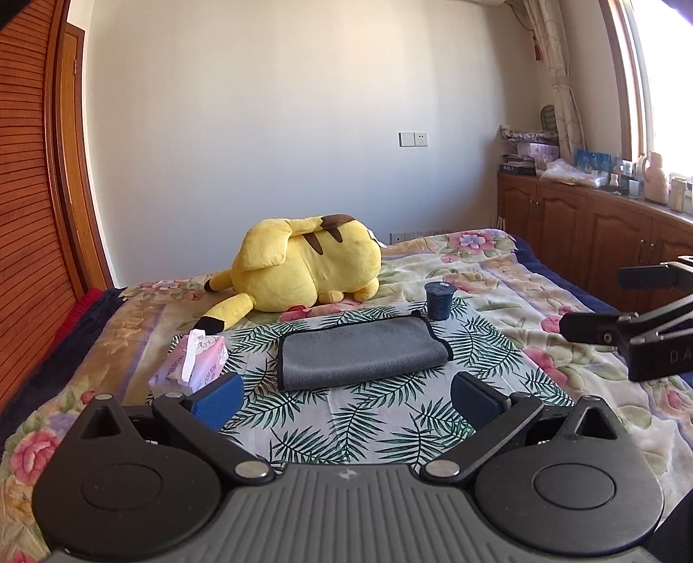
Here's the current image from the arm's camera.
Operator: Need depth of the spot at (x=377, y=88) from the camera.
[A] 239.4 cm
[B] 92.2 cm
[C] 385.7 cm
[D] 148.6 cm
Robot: [D] 148.6 cm
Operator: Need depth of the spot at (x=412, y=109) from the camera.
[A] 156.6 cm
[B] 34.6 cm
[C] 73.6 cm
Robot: [A] 156.6 cm
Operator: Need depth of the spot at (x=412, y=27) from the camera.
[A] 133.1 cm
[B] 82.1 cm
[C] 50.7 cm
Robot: [A] 133.1 cm
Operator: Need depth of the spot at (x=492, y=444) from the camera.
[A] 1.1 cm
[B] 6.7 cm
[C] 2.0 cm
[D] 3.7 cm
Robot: [B] 6.7 cm
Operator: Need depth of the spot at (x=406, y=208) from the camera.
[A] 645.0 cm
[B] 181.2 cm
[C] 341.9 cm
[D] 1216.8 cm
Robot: [B] 181.2 cm
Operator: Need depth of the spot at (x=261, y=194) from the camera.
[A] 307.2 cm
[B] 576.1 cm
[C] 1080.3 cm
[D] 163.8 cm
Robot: [D] 163.8 cm
